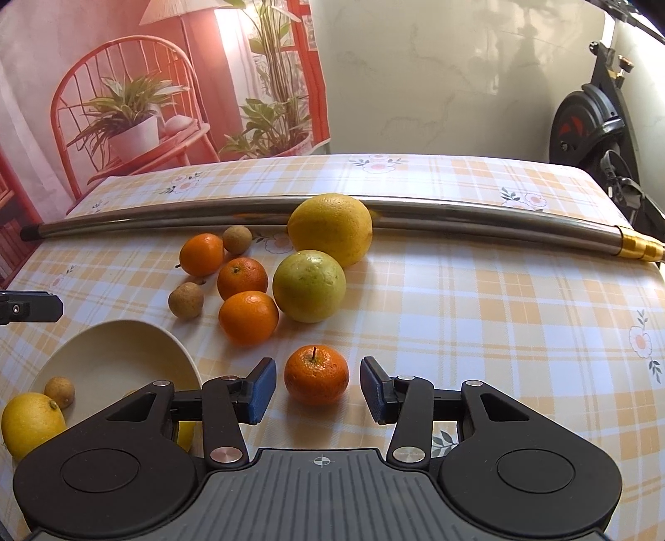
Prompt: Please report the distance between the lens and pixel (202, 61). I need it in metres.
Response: roughly 0.637 m

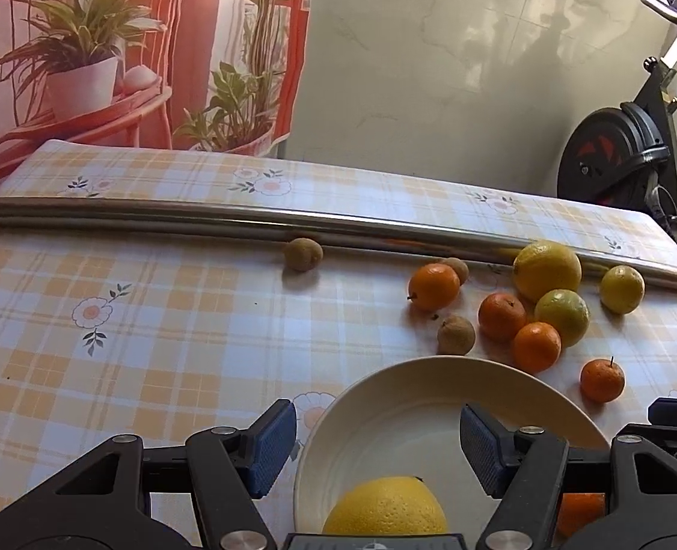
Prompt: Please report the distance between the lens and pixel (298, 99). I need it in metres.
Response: roughly 1.355 m

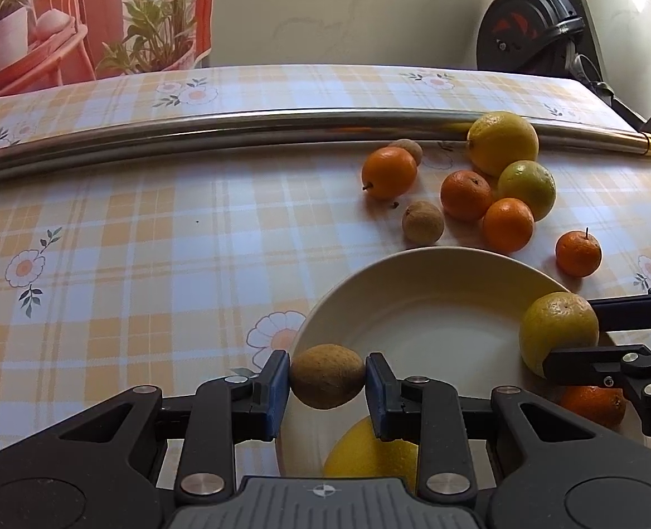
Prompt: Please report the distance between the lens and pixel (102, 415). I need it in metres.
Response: roughly 0.079 m

